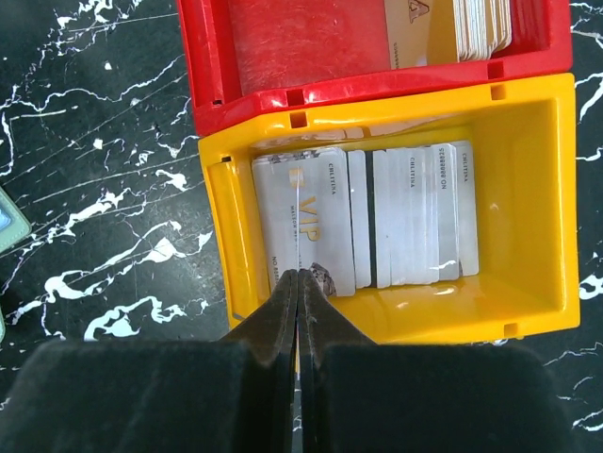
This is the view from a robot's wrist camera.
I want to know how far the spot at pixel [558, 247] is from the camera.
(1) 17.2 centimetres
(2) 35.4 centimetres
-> (1)
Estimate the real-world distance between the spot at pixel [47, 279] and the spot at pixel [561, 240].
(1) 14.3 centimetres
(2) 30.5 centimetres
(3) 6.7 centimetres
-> (2)
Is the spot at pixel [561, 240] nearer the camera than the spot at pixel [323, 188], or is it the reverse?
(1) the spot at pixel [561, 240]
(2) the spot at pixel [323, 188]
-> (1)
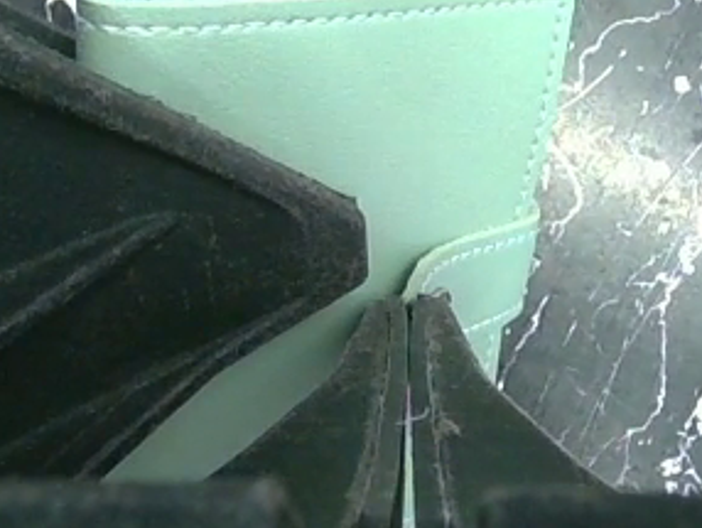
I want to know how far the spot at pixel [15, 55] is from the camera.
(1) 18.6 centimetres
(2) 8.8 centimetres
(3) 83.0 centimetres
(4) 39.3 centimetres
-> (2)
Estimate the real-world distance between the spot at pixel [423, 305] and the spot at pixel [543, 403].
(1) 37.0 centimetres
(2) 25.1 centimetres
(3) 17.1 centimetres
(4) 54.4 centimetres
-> (2)
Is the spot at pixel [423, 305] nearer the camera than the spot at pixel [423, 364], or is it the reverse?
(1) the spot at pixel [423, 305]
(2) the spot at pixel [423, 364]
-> (2)
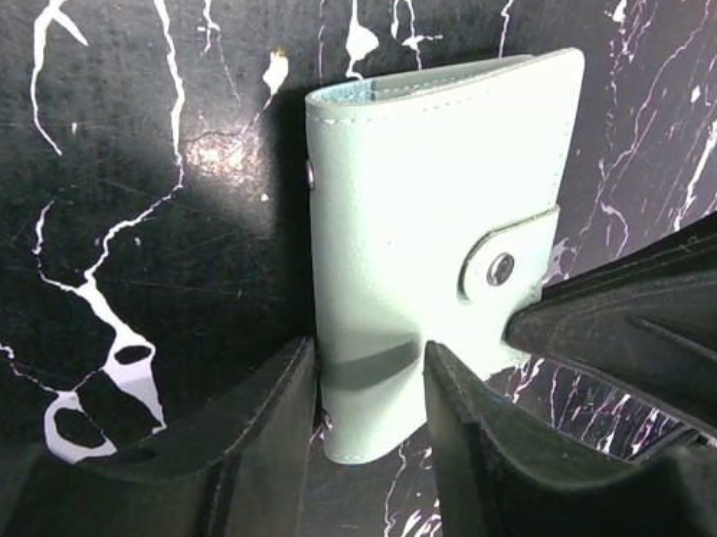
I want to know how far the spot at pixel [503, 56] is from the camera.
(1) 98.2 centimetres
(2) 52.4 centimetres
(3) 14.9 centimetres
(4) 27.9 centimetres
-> (3)
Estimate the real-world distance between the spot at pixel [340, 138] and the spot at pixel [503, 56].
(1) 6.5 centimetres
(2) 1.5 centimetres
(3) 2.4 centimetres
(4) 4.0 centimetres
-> (1)
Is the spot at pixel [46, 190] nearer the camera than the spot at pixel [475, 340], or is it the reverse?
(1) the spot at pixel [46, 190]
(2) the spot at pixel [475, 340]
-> (1)
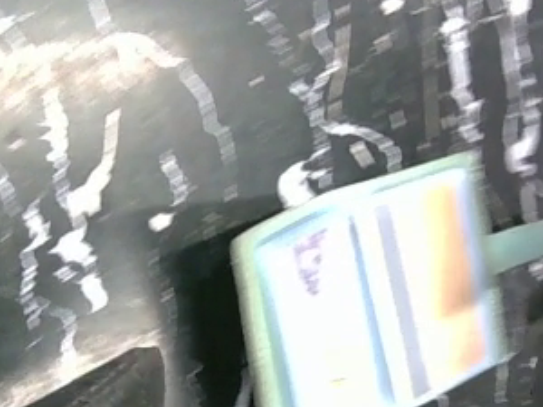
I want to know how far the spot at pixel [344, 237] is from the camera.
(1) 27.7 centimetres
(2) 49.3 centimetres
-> (1)
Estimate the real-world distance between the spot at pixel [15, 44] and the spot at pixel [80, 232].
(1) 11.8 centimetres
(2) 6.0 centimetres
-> (2)
